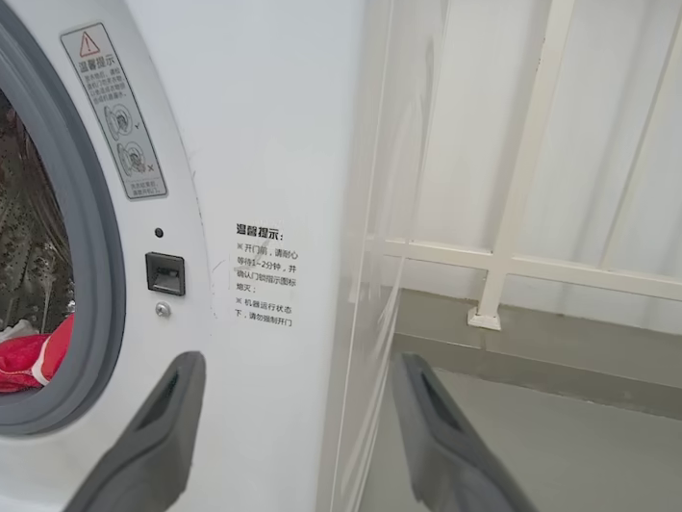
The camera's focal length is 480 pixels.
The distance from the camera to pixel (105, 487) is 64 mm.
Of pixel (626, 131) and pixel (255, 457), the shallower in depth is pixel (255, 457).
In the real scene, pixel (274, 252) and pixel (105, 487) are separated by 151 mm, point to point.
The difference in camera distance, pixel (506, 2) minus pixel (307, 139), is 888 mm.
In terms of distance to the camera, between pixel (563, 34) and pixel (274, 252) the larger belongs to pixel (563, 34).
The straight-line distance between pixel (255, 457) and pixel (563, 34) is 1006 mm.
